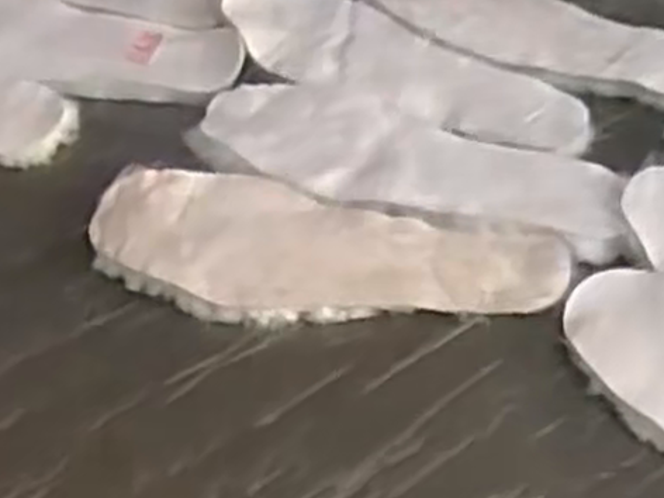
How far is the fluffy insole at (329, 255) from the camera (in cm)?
58.0
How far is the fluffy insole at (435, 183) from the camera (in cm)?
63.1
